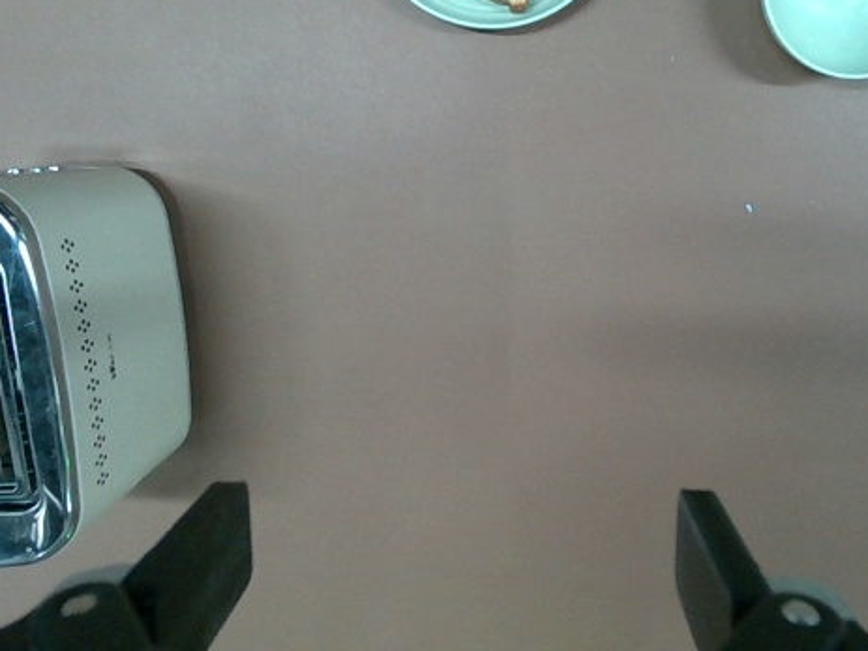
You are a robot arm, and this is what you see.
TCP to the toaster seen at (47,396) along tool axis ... 0.280 m
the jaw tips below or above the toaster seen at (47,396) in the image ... below
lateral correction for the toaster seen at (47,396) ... left
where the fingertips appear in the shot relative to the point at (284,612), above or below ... above
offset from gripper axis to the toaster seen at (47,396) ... 0.278 m left / 0.051 m down
